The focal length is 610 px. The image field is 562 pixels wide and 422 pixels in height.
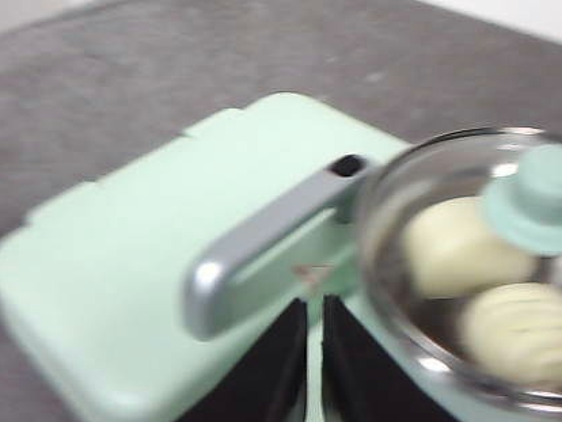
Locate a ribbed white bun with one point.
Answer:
(532,334)

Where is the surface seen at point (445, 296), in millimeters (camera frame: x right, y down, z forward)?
(85, 44, 314)

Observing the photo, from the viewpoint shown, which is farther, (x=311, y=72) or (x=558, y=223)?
(x=311, y=72)

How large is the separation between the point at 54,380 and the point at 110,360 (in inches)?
2.22

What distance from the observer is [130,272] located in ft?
1.14

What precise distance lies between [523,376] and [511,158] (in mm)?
120

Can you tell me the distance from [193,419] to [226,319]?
23.0 centimetres

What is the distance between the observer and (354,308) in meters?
0.36

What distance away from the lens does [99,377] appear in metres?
0.30

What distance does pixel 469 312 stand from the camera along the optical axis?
0.29 metres

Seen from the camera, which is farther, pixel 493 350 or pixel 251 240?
pixel 251 240

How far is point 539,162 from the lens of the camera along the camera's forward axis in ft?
0.78

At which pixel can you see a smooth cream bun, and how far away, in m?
[454, 247], 0.301 m

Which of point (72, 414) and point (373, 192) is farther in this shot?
point (72, 414)

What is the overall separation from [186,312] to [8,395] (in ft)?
0.55

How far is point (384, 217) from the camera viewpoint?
0.31 metres

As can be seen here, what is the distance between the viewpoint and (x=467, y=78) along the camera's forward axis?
643 millimetres

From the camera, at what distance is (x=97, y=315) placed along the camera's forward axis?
12.88 inches

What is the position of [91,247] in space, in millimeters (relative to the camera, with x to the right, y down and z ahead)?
(-110, 21, 364)
